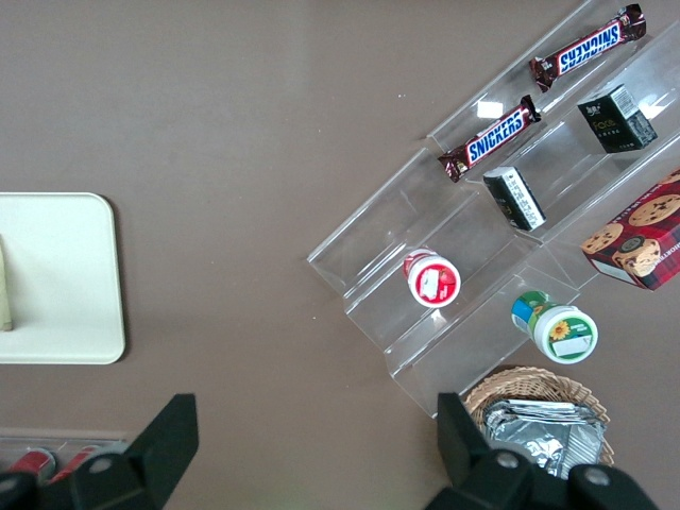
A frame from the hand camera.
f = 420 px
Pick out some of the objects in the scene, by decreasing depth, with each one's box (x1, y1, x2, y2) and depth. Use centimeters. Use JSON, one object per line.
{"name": "wicker basket", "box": [465, 368, 614, 465], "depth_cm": 61.2}
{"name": "clear plastic tray", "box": [308, 1, 680, 415], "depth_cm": 58.6}
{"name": "chocolate candy bar", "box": [439, 96, 541, 182], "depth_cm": 50.9}
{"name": "green lidded white jar", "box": [512, 291, 598, 364], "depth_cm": 37.2}

